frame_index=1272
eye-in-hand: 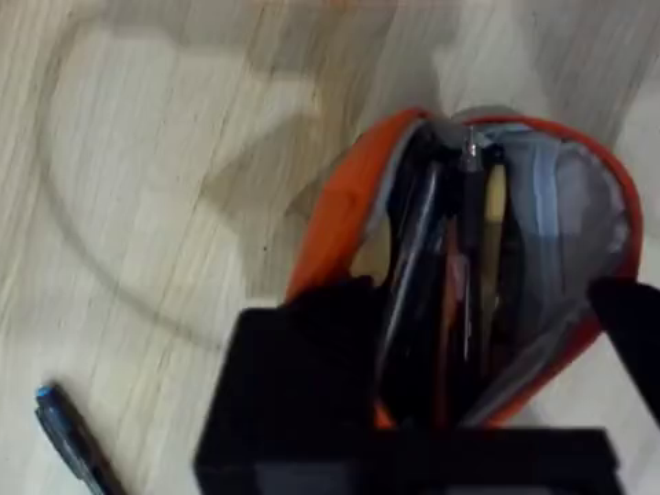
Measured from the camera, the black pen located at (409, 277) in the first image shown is 9.1 inches away.
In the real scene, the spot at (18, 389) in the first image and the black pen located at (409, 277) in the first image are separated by 8.4 inches, point to point.
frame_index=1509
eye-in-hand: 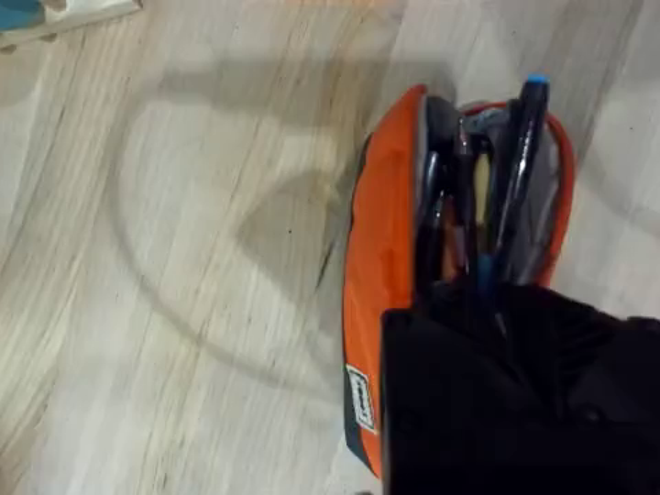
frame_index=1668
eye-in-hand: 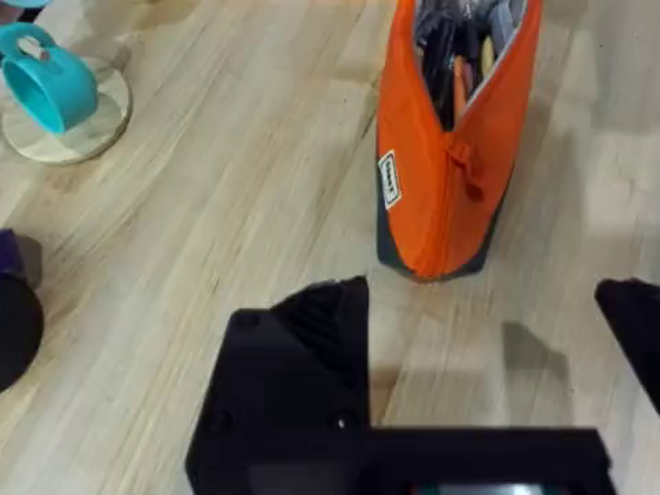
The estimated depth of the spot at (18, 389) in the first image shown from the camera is 10.9 inches.
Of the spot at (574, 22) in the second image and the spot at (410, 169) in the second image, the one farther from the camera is the spot at (574, 22) in the second image.
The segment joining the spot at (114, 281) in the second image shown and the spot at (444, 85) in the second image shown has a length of 9.1 inches.
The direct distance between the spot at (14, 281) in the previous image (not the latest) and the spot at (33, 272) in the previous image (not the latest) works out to 0.5 inches.
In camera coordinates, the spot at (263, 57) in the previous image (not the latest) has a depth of 11.7 inches.
